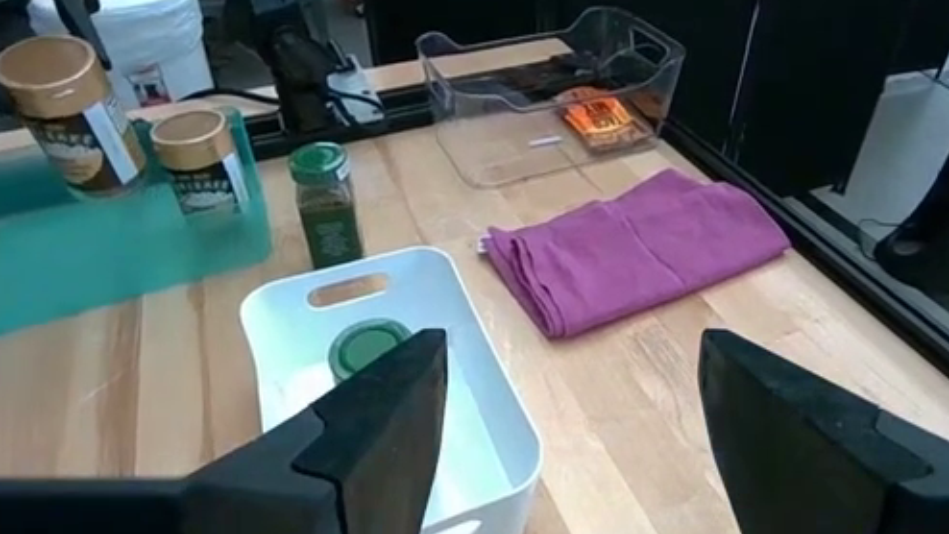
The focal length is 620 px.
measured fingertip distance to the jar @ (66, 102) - 42.6 centimeters
